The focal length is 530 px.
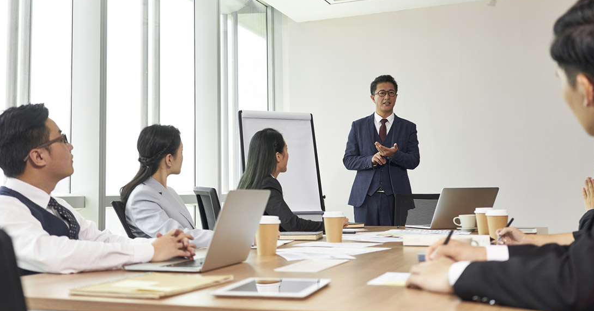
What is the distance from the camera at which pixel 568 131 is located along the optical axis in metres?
5.56

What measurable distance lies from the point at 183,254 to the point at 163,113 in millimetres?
3345

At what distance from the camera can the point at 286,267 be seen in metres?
1.40

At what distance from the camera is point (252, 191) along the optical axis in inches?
59.2

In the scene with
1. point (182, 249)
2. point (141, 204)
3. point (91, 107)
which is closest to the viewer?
point (182, 249)

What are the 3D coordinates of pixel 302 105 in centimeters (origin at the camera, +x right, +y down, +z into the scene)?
(7, -60, 645)

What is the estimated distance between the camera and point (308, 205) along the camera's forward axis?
465cm

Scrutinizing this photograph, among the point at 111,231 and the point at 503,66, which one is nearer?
the point at 111,231

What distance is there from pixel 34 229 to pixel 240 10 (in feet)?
16.2

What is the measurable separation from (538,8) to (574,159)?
5.31 feet

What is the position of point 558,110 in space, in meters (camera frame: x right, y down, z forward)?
(2.71, -0.47, 5.58)

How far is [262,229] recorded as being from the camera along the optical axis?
1706mm

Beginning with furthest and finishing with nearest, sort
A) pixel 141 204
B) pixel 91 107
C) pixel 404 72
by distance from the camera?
pixel 404 72 → pixel 91 107 → pixel 141 204

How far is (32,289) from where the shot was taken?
1131 millimetres

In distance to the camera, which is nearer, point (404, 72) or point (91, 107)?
point (91, 107)

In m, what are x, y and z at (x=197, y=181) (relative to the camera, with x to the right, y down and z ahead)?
(-0.98, 0.26, 5.21)

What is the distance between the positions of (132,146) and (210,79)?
1167 millimetres

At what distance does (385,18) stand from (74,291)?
562cm

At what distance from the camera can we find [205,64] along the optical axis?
5.13 m

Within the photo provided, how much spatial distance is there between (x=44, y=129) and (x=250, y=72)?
4.52m

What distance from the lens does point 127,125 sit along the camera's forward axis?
168 inches

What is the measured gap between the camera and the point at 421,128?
600cm

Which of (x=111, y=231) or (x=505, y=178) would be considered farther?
(x=505, y=178)
